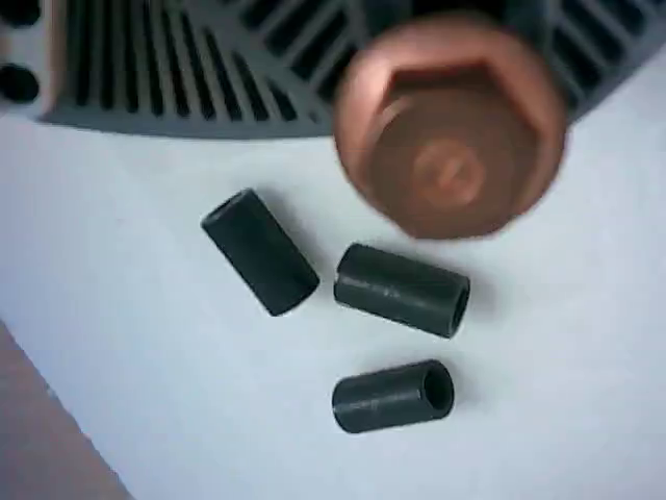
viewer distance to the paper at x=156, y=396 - 19 cm
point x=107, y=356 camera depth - 19 cm
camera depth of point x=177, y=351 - 20 cm
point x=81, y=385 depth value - 18 cm
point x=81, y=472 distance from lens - 18 cm
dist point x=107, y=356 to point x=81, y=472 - 4 cm
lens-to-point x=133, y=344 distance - 19 cm
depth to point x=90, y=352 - 19 cm
